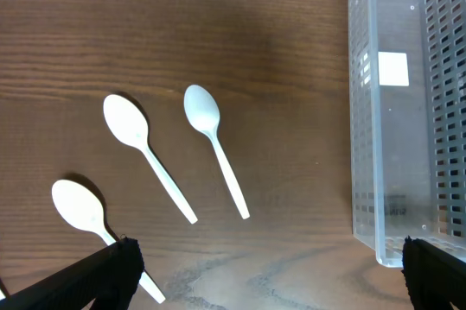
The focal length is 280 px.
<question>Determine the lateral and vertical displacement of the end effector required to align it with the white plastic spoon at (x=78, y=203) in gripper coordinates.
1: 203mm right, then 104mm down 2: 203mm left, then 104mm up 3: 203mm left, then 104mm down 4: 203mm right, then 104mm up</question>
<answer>3</answer>
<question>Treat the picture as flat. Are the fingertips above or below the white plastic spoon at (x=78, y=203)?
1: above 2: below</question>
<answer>2</answer>
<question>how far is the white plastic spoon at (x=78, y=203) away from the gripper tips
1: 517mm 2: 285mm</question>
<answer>2</answer>
